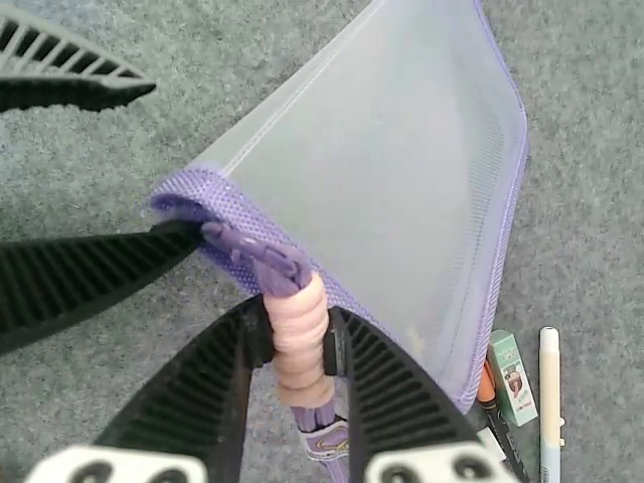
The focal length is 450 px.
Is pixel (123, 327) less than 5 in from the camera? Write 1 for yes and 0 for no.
0
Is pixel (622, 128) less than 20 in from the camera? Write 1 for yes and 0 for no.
1
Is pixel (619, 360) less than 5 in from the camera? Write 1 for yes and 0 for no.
0
